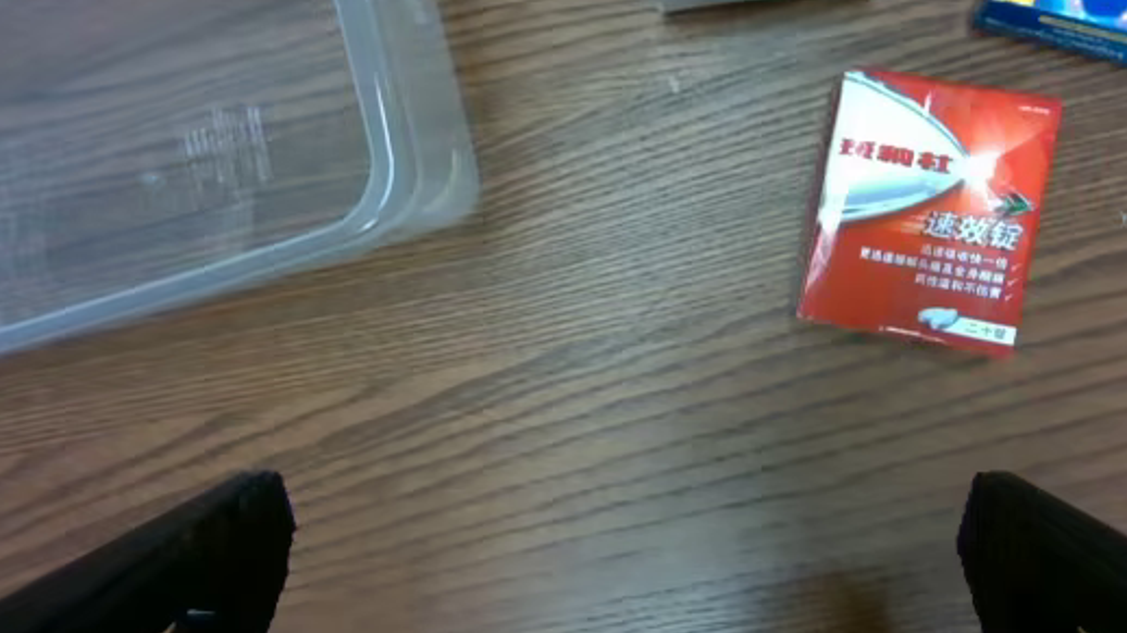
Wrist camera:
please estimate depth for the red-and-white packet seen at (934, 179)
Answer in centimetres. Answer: 23 cm or so.
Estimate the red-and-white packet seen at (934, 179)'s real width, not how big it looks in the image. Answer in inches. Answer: Something like 3 in.
